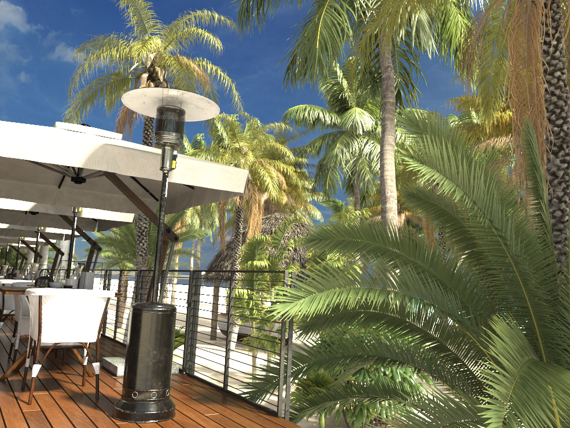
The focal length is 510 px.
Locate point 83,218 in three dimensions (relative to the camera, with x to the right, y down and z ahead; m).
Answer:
(-3.61, 0.07, 9.16)

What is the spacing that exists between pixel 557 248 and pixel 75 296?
561 cm

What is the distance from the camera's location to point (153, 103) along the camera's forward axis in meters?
3.77

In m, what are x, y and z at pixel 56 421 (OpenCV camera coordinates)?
(-1.40, 1.27, 3.16)

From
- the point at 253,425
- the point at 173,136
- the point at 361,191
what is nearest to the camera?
the point at 253,425

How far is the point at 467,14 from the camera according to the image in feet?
45.1

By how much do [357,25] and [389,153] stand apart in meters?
4.60

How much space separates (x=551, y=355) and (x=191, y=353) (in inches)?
122

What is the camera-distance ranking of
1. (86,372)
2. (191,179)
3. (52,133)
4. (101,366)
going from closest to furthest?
(52,133) → (191,179) → (86,372) → (101,366)

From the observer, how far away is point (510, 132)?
17.1 m

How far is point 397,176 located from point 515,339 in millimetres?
18181

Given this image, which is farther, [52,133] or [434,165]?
[52,133]

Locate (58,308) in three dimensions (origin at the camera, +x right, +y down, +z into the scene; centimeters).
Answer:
(-160, 67, 365)

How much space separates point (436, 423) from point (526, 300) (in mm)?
1412

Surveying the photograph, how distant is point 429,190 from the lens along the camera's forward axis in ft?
18.9

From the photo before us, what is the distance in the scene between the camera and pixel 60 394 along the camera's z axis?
3.86 metres

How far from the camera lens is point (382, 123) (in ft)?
39.9

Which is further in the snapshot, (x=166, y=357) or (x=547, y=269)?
(x=547, y=269)

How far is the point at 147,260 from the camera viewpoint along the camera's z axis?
19.3m

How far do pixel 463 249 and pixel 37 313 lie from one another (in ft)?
12.9

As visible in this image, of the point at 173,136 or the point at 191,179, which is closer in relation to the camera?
the point at 173,136

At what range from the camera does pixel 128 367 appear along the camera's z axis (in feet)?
11.0

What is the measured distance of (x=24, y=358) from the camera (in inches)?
171
